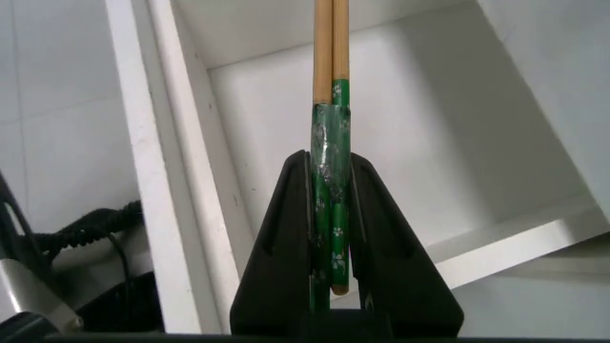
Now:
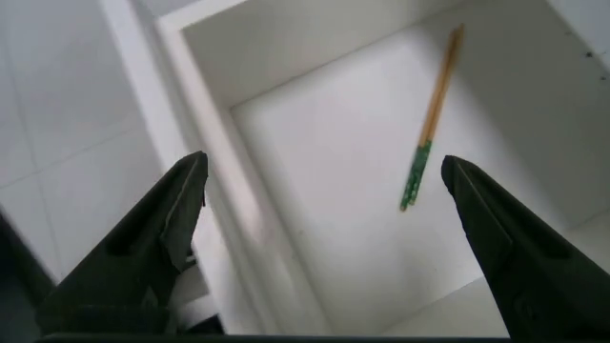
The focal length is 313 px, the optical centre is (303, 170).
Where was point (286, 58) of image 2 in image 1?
[265, 29]
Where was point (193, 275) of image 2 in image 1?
hidden
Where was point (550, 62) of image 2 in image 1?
[506, 74]
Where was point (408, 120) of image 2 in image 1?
[370, 105]
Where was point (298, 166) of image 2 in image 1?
[263, 130]
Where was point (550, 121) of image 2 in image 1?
[497, 125]
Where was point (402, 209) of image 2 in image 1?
hidden
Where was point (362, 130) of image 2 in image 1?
hidden
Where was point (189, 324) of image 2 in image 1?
[142, 273]
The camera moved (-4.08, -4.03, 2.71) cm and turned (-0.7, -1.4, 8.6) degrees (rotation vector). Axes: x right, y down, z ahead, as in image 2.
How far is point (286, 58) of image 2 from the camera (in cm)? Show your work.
Match in image 1: (265, 29)
Lens distortion: small
With the camera's turn undone = (265, 29) rotated by (0.7, 1.4, -8.6) degrees = (252, 32)
Parallax in x = 252 − 286 = -34 px
Pixels from centre = 252 − 303 = -51 px
Depth = (focal length × move right − pixels from centre × move ahead) ÷ parallax = (313 × (-4.08) − (-51) × 2.71) ÷ (-34) = (-1277.04 − (-138.21)) ÷ (-34) = -1138.83 ÷ (-34) = 33.5 cm
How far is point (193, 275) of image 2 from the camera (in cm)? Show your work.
Match in image 1: hidden, so can't triangulate
Depth by eye ≈ 48.9 cm
